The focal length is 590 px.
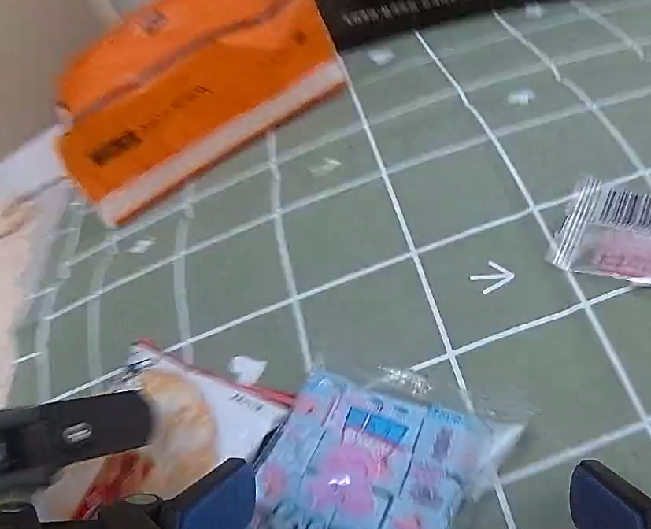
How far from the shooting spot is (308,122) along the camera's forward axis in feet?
1.012

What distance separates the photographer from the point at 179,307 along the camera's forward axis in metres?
0.255

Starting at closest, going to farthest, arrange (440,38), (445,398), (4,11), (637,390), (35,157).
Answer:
(637,390) < (445,398) < (440,38) < (35,157) < (4,11)

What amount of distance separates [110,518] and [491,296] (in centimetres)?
15.4

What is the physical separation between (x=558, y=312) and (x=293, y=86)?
7.35 inches

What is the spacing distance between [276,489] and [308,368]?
51mm

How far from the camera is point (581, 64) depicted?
26.8 cm

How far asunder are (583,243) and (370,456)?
110 millimetres

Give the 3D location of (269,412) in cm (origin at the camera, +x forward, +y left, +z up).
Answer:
(19.5, 2.0, -5.0)

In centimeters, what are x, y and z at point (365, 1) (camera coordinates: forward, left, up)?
(32.5, -1.9, 15.7)

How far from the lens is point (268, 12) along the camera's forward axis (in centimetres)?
27.7

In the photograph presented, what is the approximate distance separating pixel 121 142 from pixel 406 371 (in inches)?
7.43

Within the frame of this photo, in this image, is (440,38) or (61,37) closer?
(440,38)

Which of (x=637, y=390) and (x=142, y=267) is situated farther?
(x=142, y=267)

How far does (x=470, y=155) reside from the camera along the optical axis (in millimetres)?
249

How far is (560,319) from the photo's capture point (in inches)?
7.28

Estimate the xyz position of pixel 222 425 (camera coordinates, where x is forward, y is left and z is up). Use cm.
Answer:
(20.0, 3.7, -5.6)

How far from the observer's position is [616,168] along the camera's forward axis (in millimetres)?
218

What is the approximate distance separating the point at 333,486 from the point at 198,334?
0.101 metres

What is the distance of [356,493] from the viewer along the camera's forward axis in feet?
0.526

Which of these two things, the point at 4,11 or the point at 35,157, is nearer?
the point at 35,157

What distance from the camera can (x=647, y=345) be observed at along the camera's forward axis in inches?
6.60

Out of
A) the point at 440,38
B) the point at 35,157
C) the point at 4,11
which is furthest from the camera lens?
the point at 4,11
